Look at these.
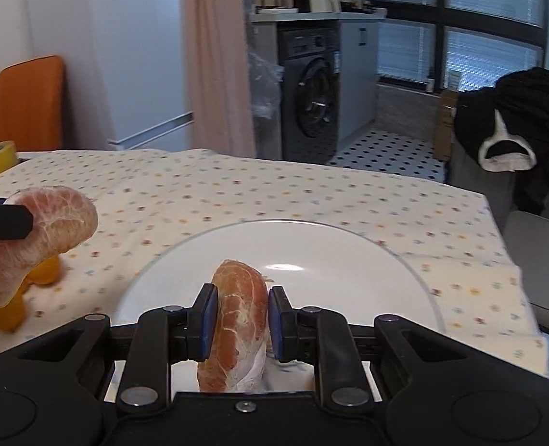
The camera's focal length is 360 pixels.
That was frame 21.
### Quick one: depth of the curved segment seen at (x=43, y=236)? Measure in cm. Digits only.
17.3

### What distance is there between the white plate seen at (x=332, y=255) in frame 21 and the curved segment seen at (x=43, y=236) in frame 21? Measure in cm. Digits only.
20.4

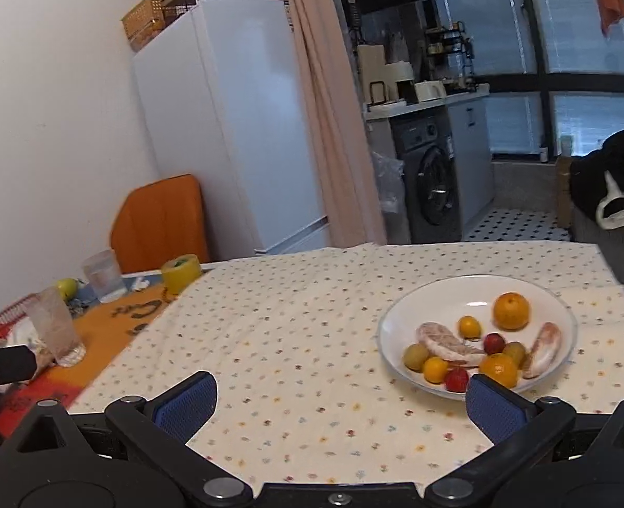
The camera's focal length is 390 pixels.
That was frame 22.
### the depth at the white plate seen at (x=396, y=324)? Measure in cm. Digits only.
41.4

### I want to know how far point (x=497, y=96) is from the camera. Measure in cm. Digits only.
247.3

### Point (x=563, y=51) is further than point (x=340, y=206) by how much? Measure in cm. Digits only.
52.1

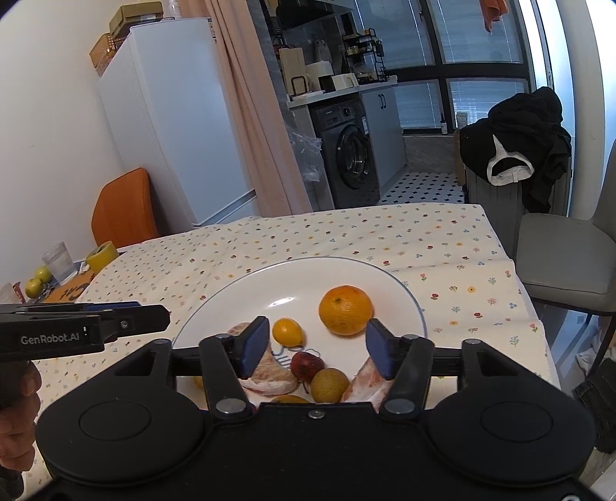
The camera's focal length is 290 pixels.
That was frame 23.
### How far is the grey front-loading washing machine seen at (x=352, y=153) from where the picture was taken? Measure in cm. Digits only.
179.4

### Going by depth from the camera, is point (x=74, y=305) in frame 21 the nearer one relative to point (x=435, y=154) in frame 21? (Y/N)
Y

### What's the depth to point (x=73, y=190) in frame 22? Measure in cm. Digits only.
125.5

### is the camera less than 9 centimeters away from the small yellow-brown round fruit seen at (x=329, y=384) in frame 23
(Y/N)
N

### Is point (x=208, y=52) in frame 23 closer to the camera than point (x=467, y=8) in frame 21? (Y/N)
Y

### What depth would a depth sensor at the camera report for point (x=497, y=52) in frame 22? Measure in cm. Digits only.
234.4

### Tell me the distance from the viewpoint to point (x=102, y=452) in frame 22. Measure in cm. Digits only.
7.6

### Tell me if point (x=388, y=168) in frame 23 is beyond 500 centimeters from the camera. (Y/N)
N

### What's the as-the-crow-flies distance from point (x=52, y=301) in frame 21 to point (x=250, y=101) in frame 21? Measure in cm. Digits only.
118.3

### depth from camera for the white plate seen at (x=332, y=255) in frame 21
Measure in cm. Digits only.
27.7

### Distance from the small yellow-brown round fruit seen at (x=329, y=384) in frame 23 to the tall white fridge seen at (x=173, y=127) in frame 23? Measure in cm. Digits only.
104.5

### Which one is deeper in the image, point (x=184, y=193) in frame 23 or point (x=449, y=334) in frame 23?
point (x=184, y=193) in frame 23

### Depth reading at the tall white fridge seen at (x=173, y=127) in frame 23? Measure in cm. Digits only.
88.4

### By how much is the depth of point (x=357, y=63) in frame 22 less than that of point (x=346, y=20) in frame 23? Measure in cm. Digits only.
42.9

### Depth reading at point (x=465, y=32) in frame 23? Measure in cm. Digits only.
159.7

